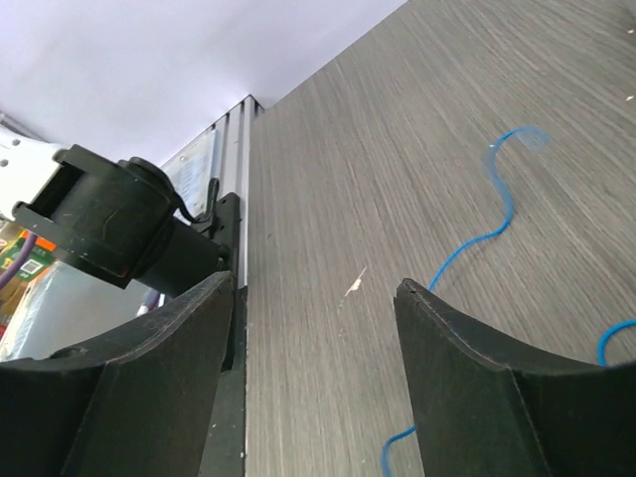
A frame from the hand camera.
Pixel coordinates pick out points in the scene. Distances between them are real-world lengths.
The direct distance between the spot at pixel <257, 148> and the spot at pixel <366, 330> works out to 30 cm.
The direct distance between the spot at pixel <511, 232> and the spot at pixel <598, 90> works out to 10 cm.
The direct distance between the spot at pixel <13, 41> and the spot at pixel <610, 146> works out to 63 cm.
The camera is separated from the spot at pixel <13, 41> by 49 cm.
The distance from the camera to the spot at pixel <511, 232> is 21 cm.
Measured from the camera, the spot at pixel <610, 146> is 20 cm away.
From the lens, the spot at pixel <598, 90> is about 23 cm away.
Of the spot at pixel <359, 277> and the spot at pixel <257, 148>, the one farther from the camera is the spot at pixel <257, 148>.
